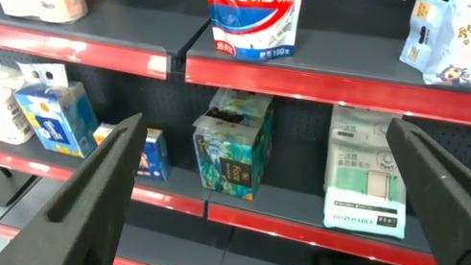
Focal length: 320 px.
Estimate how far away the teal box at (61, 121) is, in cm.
77.3
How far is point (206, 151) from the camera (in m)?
0.682
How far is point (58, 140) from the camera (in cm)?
79.8
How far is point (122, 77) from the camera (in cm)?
88.4
